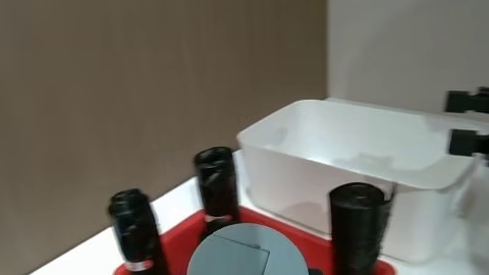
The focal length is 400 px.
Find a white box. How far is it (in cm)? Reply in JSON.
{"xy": [314, 146], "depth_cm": 72.8}
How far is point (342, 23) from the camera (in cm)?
94.7
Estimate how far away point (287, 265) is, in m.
0.168
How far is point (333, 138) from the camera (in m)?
0.703
